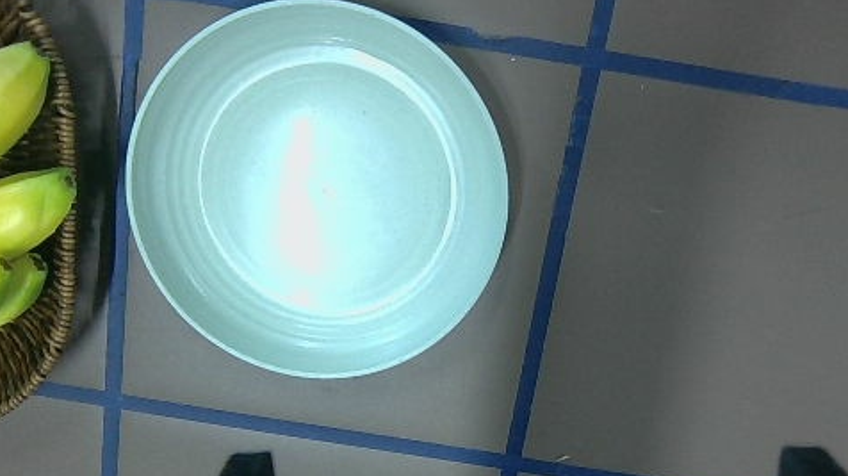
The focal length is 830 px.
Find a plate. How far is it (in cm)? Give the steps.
Pixel: (318, 186)
Endpoints: (127, 188), (506, 188)
Apparent size = 506 − 127 = 379 px
True size ≈ 19.6 cm
Depth = focal length × true size ÷ apparent size = 830 × 19.6 ÷ 379 = 42.9 cm
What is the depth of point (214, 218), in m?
0.450
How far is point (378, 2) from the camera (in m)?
0.426
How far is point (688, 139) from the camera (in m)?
0.441
